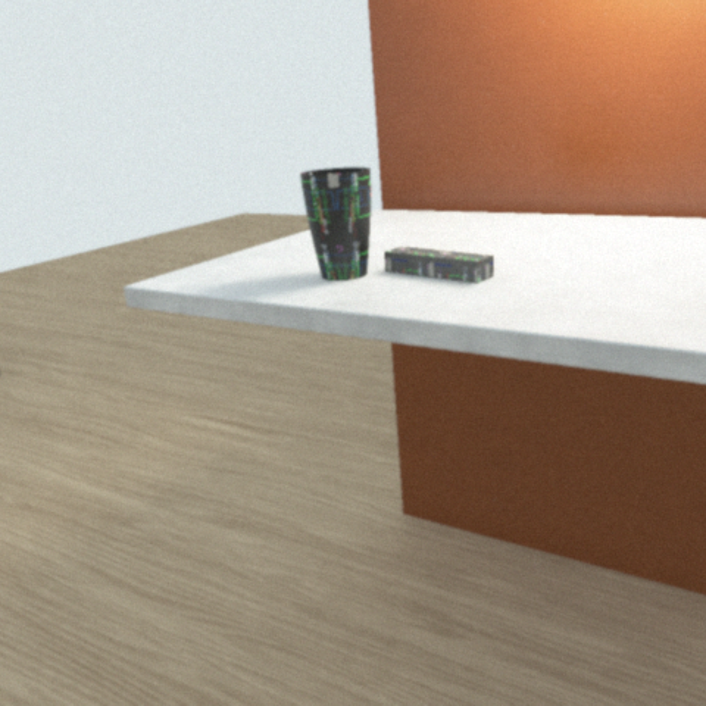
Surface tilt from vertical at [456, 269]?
~0°
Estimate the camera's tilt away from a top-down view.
~70°
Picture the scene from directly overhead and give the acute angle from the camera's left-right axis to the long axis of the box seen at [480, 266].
~42°
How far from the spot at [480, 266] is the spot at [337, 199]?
~8 inches
